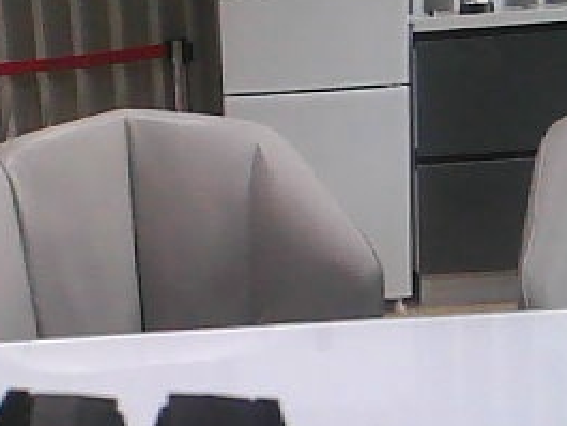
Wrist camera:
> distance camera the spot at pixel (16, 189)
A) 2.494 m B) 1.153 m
B
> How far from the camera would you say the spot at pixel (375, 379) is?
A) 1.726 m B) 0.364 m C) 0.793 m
C
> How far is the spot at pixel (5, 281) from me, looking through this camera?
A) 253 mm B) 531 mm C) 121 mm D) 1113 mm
D
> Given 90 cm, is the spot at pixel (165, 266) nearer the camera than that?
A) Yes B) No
B
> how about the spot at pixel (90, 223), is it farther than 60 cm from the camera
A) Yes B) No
A
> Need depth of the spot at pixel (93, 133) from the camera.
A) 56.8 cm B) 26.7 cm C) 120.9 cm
C
